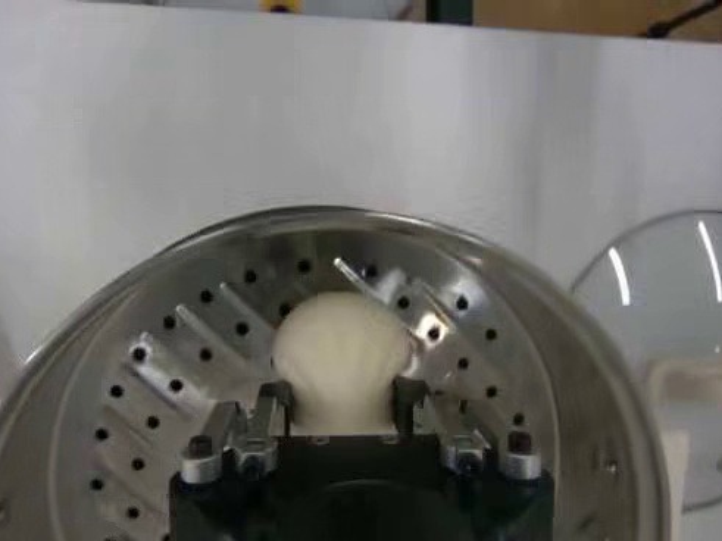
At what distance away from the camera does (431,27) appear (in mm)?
402

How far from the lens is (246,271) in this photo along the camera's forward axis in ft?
0.804

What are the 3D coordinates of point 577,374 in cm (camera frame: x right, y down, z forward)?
(10.6, 5.1, 24.7)

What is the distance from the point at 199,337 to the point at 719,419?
503 mm

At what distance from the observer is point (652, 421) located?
0.678 ft

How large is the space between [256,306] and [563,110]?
0.333 metres

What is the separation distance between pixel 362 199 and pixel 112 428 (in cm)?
25.1

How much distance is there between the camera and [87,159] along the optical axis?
0.356 m

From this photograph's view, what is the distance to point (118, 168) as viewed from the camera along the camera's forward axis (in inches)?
14.22

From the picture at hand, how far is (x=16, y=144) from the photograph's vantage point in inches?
13.53

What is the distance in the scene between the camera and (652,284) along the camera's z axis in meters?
0.465

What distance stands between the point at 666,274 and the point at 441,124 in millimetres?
255

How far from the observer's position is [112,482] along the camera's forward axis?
0.247 meters

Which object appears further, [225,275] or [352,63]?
[352,63]

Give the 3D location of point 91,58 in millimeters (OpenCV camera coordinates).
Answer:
(-203, -160, 349)

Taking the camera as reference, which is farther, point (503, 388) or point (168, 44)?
point (168, 44)
